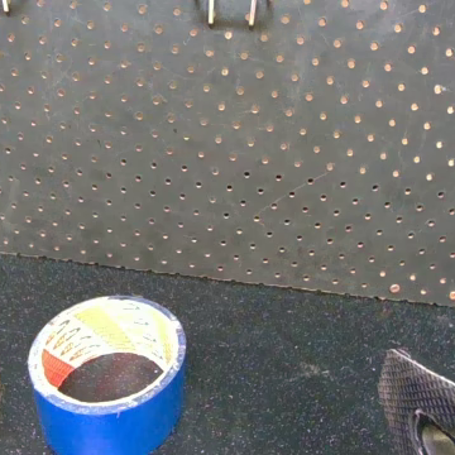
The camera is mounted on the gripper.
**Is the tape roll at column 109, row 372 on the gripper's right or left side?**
Going by the photo, left.

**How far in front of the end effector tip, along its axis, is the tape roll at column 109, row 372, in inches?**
About 5.2 inches.

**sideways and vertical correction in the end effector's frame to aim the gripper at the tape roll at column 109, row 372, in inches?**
Shift 2.4 inches left and 5.9 inches down.

